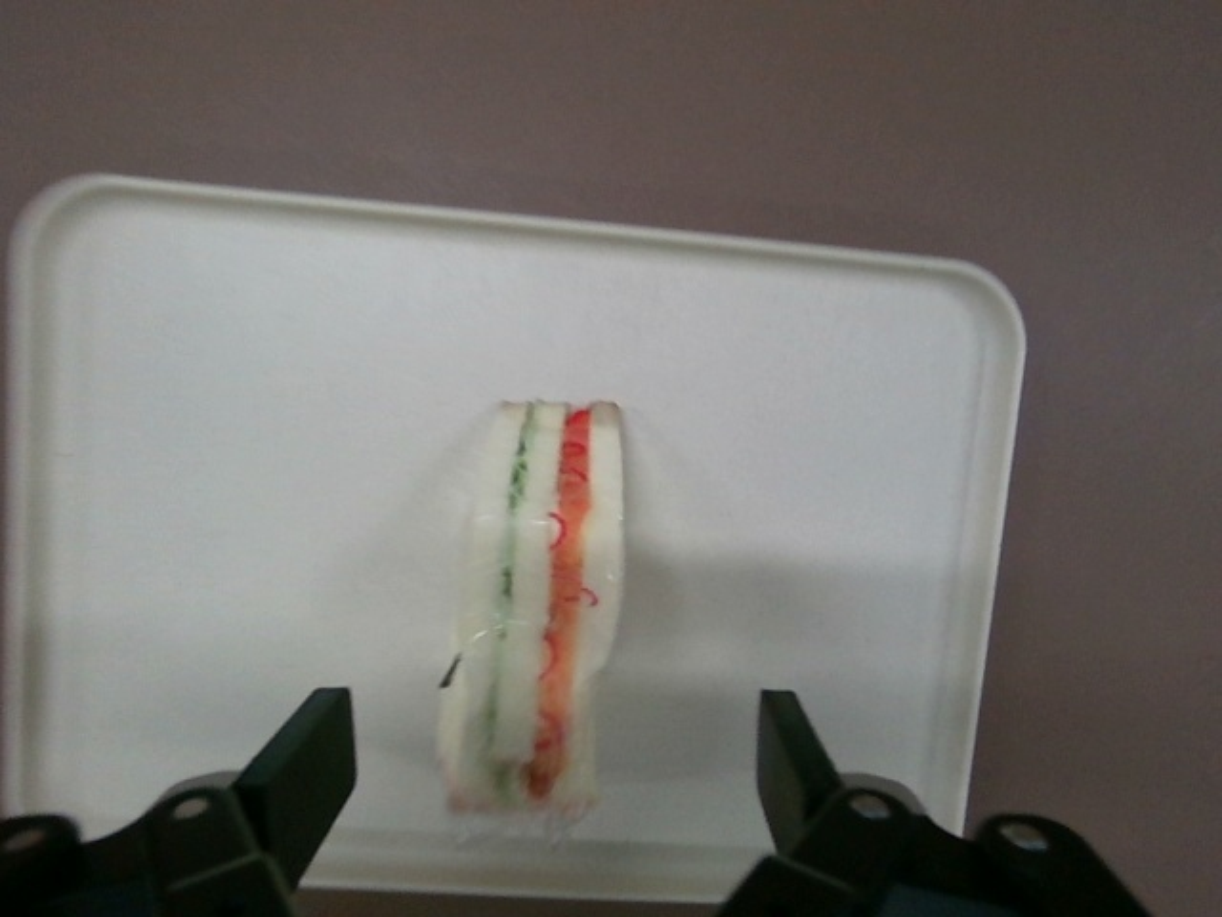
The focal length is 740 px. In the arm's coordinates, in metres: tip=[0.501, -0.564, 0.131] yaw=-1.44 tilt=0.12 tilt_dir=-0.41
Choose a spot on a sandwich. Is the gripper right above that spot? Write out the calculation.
Sandwich: at (535, 593)
Spot straight below the gripper: (563, 624)
Offset right in the picture ~ -0.009 m
Offset up in the picture ~ 0.011 m
Picture right, in the arm's axes = (cos(yaw), sin(yaw)) = (cos(-1.44), sin(-1.44)) = (0.130, -0.991)
Picture up, in the arm's axes = (-sin(yaw), cos(yaw)) = (0.991, 0.130)
Move = offset right * picture right + offset up * picture up = -0.009 * (0.130, -0.991) + 0.011 * (0.991, 0.130) = (0.010, 0.010) m
Target = tip + move = (0.501, -0.564) + (0.010, 0.010) = (0.511, -0.554) m
Length of the move = sqrt(0.010**2 + 0.010**2) = 0.014 m
Lined up (within 0.02 m)? 0.014 < 0.02, so yes
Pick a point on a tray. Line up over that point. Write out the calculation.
Tray: at (230, 383)
Spot straight below the gripper: (563, 624)
Offset right in the picture ~ -0.123 m
Offset up in the picture ~ 0.079 m
Picture right, in the arm's axes = (cos(yaw), sin(yaw)) = (cos(-1.44), sin(-1.44)) = (0.130, -0.991)
Picture up, in the arm's axes = (-sin(yaw), cos(yaw)) = (0.991, 0.130)
Move = offset right * picture right + offset up * picture up = -0.123 * (0.130, -0.991) + 0.079 * (0.991, 0.130) = (0.062, 0.132) m
Target = tip + move = (0.501, -0.564) + (0.062, 0.132) = (0.563, -0.432) m
Length of the move = sqrt(0.062**2 + 0.132**2) = 0.146 m
Lined up before moving (within 0.02 m)? 0.146 >= 0.02, so no
